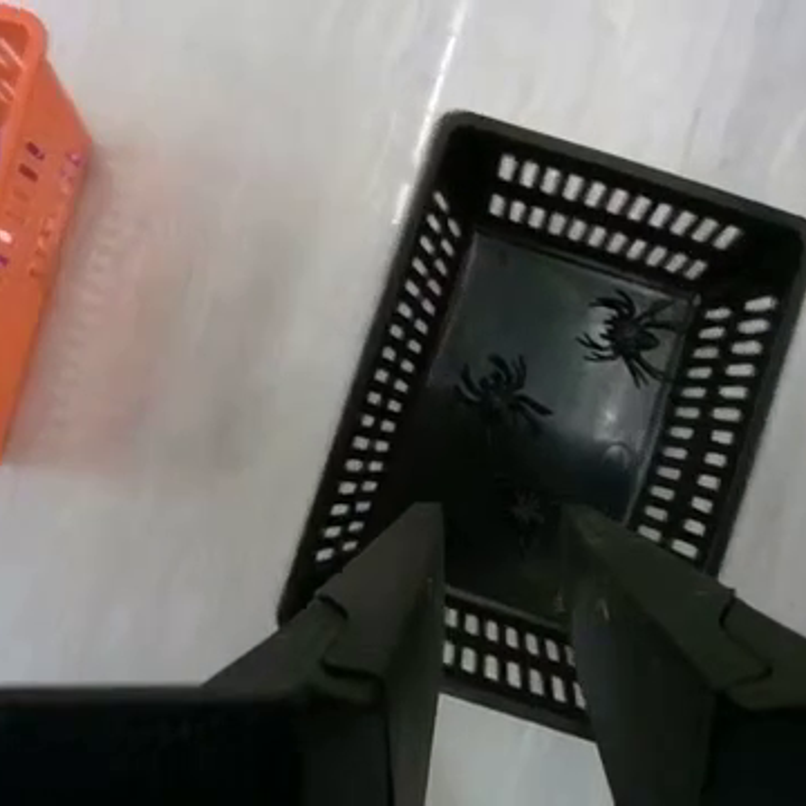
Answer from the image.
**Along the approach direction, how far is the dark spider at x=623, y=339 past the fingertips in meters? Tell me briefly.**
Estimated 0.147 metres.

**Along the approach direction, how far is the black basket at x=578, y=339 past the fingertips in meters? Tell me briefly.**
Estimated 0.148 metres.

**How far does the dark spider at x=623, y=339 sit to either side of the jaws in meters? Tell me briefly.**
Around 0.053 metres to the right.

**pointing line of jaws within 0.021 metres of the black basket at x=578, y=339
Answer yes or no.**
no

